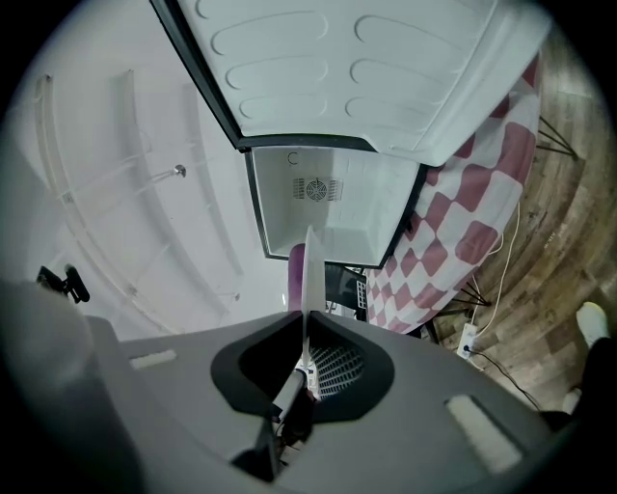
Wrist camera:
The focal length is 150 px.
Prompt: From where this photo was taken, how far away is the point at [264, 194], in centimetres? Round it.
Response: 43 centimetres.

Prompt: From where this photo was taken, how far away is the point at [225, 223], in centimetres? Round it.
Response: 334 centimetres.

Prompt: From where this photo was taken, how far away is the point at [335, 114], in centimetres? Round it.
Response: 19 centimetres.

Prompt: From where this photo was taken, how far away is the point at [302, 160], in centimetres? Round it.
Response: 52 centimetres.

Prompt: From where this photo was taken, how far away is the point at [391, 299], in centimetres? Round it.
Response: 47 centimetres.

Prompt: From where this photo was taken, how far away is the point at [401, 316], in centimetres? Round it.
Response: 39 centimetres.

